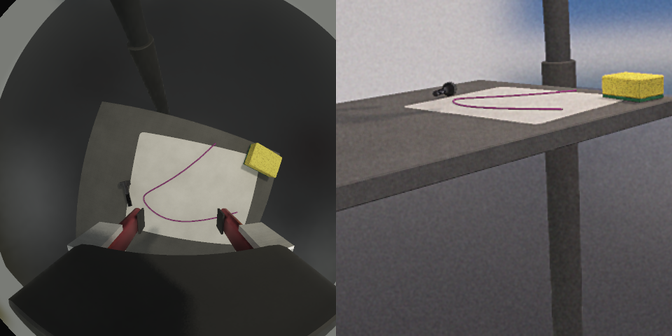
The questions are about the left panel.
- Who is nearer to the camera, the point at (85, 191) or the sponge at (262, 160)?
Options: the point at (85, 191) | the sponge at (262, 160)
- the sponge at (262, 160)
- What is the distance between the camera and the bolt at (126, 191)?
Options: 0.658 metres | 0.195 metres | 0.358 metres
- 0.358 metres
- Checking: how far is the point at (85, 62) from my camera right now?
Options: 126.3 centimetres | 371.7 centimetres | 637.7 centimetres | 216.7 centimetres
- 126.3 centimetres
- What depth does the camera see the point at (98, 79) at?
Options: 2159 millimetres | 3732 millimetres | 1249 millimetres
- 1249 millimetres
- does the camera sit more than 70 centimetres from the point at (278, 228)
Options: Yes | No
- Yes
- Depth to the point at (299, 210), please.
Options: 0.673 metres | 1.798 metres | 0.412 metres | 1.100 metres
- 1.100 metres
